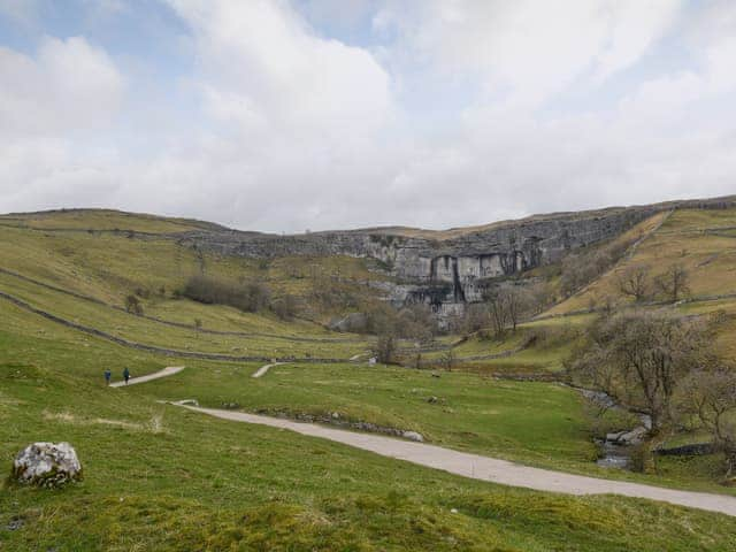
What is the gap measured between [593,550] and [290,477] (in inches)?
408

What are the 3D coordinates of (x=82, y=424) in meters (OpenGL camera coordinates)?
(-13.14, -6.85, -21.91)

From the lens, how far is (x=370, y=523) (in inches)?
444

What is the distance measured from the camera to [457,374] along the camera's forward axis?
256 feet

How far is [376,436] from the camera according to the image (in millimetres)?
35406

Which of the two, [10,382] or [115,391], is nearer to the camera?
[10,382]

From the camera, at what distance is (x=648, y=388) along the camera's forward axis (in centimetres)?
4416

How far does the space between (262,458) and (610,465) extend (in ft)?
96.9

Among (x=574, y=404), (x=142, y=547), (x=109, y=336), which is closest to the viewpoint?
(x=142, y=547)

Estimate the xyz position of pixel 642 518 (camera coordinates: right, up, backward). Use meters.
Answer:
(9.13, -8.05, -15.85)

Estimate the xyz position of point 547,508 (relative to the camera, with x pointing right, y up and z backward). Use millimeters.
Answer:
(5601, -7248, -14828)

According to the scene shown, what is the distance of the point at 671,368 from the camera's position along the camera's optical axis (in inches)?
1681

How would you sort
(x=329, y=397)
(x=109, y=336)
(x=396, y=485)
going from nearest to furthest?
(x=396, y=485) → (x=329, y=397) → (x=109, y=336)

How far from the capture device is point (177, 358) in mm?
72562

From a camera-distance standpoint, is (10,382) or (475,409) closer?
(10,382)

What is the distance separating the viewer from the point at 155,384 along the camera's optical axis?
48.9 m

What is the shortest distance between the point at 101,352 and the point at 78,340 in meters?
11.4

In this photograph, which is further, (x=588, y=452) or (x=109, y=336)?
(x=109, y=336)

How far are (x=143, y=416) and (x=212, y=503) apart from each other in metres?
16.8

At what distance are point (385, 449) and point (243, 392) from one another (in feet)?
68.7

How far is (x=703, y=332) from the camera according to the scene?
55.6 meters

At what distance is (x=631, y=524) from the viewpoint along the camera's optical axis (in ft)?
48.3

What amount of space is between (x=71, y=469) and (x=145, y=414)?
15.8 m
